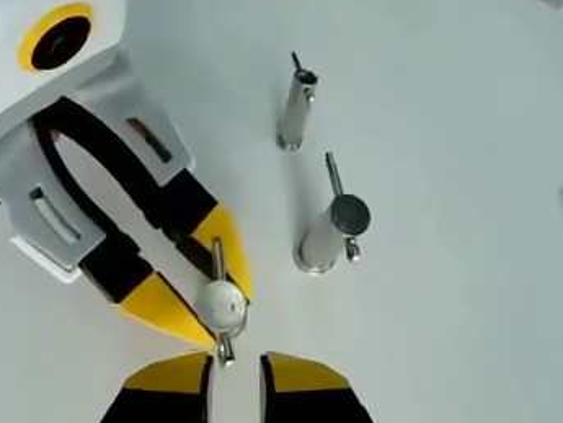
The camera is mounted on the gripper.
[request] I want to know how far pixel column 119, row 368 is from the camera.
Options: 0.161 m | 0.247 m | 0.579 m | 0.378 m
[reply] 0.161 m
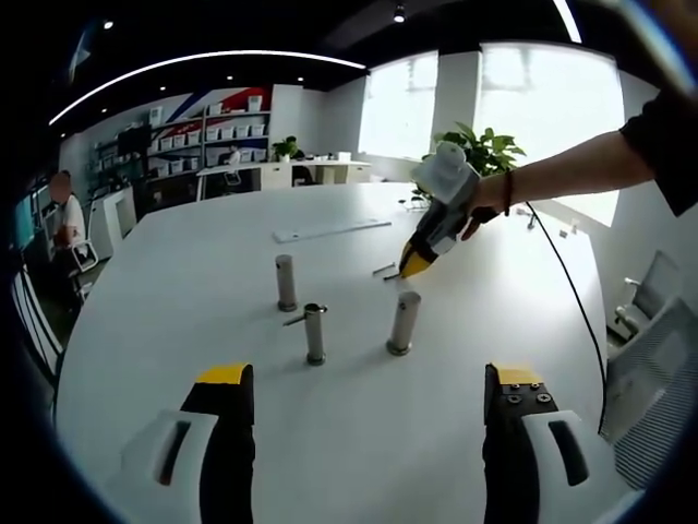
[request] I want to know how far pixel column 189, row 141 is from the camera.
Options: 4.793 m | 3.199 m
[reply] 3.199 m
